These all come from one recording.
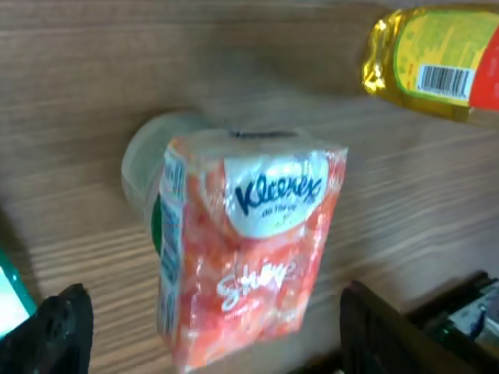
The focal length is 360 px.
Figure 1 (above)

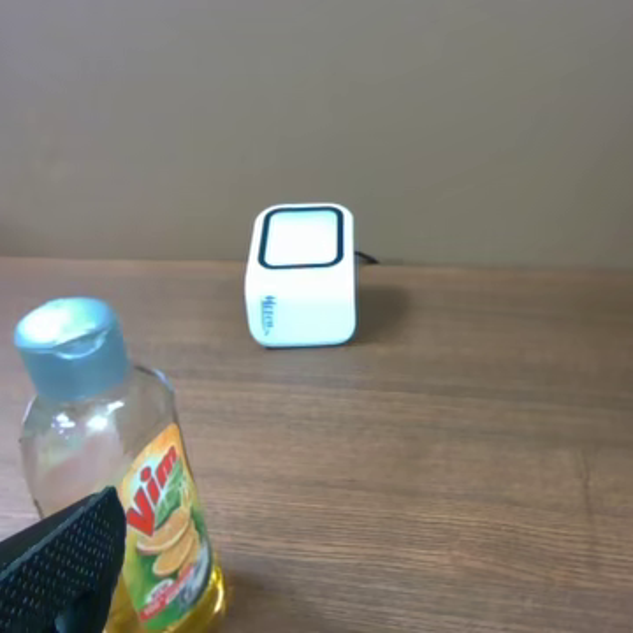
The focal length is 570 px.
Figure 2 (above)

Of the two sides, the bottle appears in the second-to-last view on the right.
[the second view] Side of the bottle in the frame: left.
